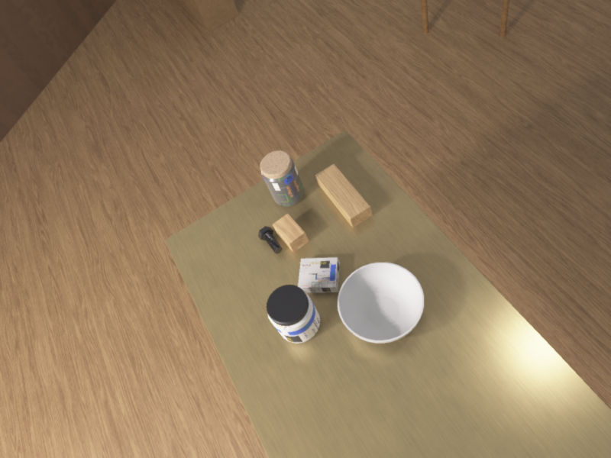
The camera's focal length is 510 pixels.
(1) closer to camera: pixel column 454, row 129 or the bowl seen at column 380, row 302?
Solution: The bowl seen at column 380, row 302
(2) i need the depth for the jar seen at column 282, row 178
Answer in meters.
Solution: 1.11 m
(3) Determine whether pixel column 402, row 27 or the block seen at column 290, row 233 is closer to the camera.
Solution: The block seen at column 290, row 233
